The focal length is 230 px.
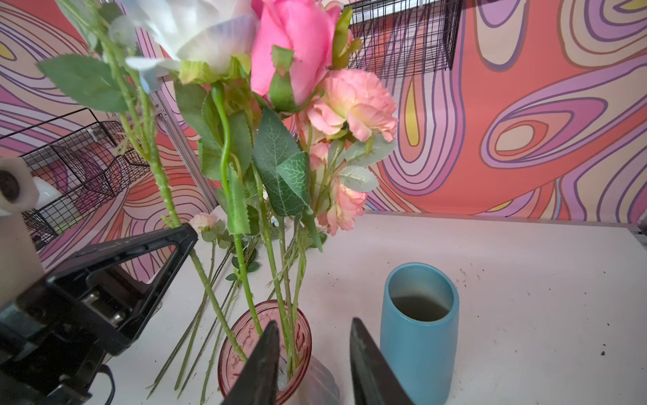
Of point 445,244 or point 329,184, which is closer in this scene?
point 329,184

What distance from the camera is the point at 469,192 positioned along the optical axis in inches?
22.82

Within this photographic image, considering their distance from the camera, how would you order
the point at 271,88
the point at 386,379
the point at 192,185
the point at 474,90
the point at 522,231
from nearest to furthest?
the point at 386,379 < the point at 271,88 < the point at 474,90 < the point at 522,231 < the point at 192,185

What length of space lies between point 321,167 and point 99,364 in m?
0.20

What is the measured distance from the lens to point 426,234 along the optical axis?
57.2cm

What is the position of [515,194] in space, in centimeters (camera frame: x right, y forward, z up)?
(48.9, 54.3, 1.6)

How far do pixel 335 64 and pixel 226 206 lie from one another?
120 mm

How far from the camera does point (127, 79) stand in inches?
4.59

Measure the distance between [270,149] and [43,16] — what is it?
755 mm

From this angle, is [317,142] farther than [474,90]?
No

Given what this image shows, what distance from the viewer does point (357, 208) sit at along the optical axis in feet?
0.60

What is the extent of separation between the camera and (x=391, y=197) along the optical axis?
0.67m

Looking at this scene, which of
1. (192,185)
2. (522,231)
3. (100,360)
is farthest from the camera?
(192,185)

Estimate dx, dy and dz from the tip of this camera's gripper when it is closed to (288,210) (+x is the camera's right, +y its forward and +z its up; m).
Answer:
(-0.018, 0.069, 0.045)

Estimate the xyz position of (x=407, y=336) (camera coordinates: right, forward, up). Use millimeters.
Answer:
(99, 234, -130)

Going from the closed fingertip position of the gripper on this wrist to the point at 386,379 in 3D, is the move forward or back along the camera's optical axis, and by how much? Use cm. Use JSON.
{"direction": "back", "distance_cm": 3.2}

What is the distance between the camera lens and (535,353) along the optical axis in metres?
0.35

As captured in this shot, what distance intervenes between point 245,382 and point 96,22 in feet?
0.49

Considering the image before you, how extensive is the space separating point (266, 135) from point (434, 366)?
0.28m

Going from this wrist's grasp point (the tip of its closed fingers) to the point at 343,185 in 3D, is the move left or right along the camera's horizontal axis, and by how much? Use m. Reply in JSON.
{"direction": "right", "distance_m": 0.023}

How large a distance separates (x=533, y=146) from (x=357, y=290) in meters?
0.47

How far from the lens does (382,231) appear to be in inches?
24.13

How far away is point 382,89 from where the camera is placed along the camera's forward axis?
15.5 centimetres

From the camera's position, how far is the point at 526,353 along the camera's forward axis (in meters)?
0.35

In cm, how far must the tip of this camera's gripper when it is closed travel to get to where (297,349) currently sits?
16.9

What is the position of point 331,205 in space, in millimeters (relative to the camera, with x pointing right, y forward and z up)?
(16, 187, -3)

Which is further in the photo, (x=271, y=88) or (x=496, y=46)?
(x=496, y=46)
